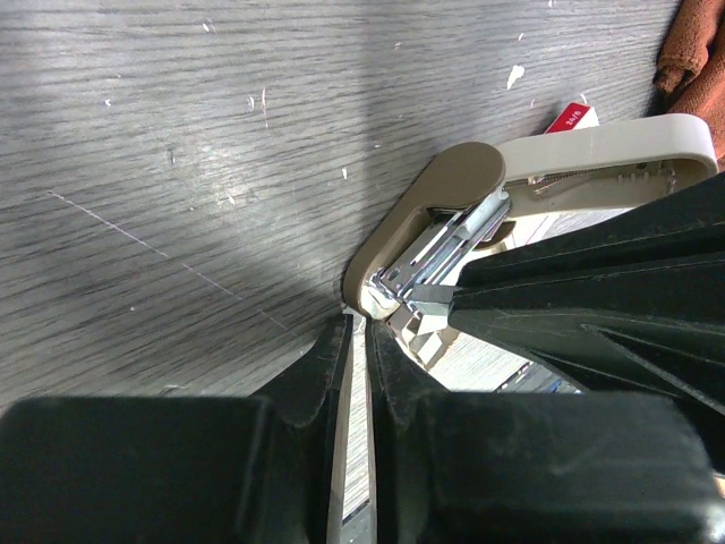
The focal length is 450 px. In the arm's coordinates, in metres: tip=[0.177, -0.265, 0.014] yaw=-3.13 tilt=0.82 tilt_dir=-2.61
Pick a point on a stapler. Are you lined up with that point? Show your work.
Stapler: at (457, 215)
Where the gripper would land if lowered straight down: (348, 319)
Offset right in the picture ≈ 0.027 m
Offset up in the picture ≈ 0.036 m
Picture right, in the arm's axes = (cos(yaw), sin(yaw)) = (cos(-3.13), sin(-3.13)) = (-1.000, -0.012)
Picture up, in the arm's axes = (-sin(yaw), cos(yaw)) = (0.012, -1.000)
Move = offset right × picture right + offset up × picture up = 0.027 × (-1.000, -0.012) + 0.036 × (0.012, -1.000) = (-0.027, -0.036) m
Goal = tip + move = (0.177, -0.265) + (-0.027, -0.036) = (0.150, -0.301) m
Length of the move = √((-0.027)² + (-0.036)²) = 0.045 m
Lined up (within 0.02 m)? 0.045 ≥ 0.02, so no
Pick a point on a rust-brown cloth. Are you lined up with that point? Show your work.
Rust-brown cloth: at (691, 62)
Where the gripper would land if lowered straight down: (348, 319)
Offset right in the picture ≈ 0.220 m
Offset up in the picture ≈ 0.073 m
Picture right, in the arm's axes = (cos(yaw), sin(yaw)) = (cos(-3.13), sin(-3.13)) = (-1.000, -0.012)
Picture up, in the arm's axes = (-sin(yaw), cos(yaw)) = (0.012, -1.000)
Move = offset right × picture right + offset up × picture up = 0.220 × (-1.000, -0.012) + 0.073 × (0.012, -1.000) = (-0.219, -0.076) m
Goal = tip + move = (0.177, -0.265) + (-0.219, -0.076) = (-0.042, -0.341) m
Length of the move = √((-0.219)² + (-0.076)²) = 0.232 m
Lined up (within 0.02 m)? 0.232 ≥ 0.02, so no
